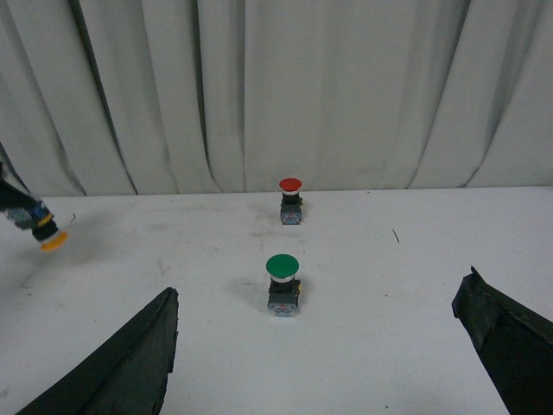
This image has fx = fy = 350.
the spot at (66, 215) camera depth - 25.6 inches
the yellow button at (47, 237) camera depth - 17.6 inches
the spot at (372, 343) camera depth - 15.3 inches
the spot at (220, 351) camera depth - 15.2 inches
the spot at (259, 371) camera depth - 14.3 inches
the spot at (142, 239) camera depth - 22.7 inches
